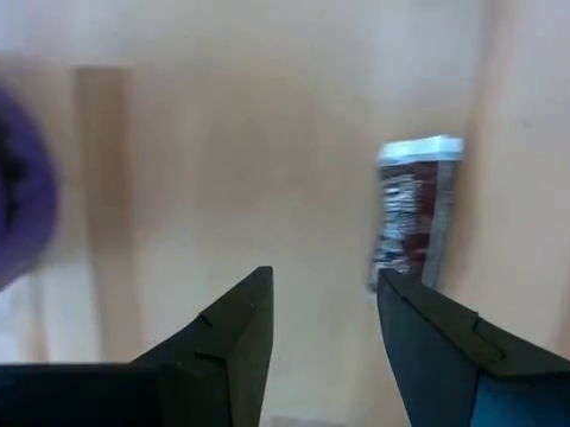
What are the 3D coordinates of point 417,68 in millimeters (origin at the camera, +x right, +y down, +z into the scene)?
(51, -56, 148)

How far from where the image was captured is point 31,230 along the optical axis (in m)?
0.161

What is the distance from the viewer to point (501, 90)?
0.147 metres

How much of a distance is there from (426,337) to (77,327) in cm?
18.7

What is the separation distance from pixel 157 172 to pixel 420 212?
0.372 feet

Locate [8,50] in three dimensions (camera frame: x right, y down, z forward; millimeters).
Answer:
(-116, -69, 162)

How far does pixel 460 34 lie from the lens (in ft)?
0.469

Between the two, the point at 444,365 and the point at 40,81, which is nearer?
the point at 444,365

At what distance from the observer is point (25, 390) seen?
3.6 centimetres

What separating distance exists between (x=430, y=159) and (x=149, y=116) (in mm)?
117

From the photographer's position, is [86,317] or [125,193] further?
[86,317]

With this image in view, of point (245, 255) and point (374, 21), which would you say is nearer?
point (374, 21)

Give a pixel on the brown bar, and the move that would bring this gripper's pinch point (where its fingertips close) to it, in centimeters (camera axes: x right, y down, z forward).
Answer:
(410, 211), offset (3.8, -2.1, 4.3)

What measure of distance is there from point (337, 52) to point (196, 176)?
78mm

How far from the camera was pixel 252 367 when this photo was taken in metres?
0.075

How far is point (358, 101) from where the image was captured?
6.06 inches

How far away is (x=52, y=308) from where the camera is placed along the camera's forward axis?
0.648 feet

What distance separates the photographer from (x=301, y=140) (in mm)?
161
